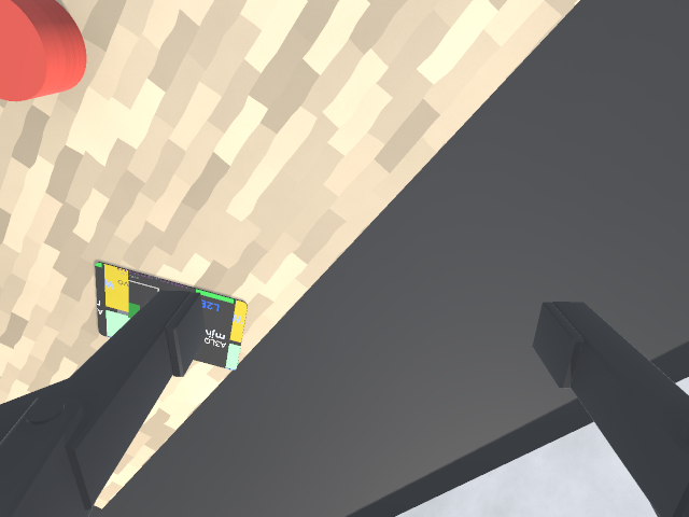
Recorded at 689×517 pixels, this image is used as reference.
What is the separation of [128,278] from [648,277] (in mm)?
266

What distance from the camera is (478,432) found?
0.269 metres

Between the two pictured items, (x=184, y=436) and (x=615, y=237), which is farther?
(x=184, y=436)

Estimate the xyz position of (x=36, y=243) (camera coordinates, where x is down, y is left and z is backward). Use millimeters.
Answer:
(-8, 167, -233)

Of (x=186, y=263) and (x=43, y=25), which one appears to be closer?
(x=43, y=25)

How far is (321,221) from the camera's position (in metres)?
0.208

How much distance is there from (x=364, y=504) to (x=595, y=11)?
12.88 inches

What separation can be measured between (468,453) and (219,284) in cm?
19.3

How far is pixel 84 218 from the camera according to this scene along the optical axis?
222 millimetres

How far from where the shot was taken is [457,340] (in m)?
0.235

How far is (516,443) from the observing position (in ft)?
0.885

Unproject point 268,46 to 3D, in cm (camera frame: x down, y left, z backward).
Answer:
(-8.5, 3.0, -17.2)

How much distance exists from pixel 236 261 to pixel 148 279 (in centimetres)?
5.3

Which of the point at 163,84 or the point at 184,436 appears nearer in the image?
the point at 163,84

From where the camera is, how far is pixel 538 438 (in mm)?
266

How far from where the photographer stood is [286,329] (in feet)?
0.800

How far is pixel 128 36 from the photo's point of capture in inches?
6.92
